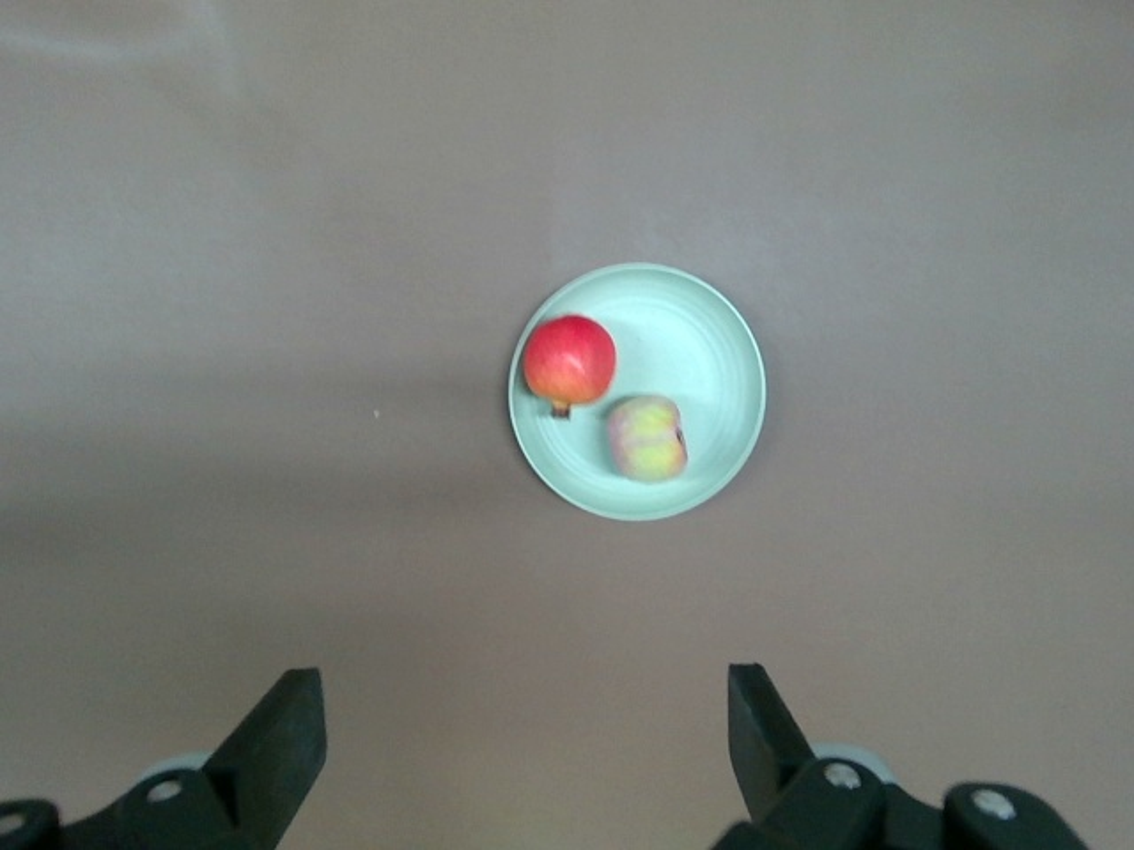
Operator: If a label said the fruit at pixel (569, 355) is shorter than the green plate at pixel (686, 346), would the label be inaccurate?
Robot: no
Operator: Which one would leave more free room on a small plate if set down on it, the fruit at pixel (569, 355) or the green plate at pixel (686, 346)?
Robot: the fruit
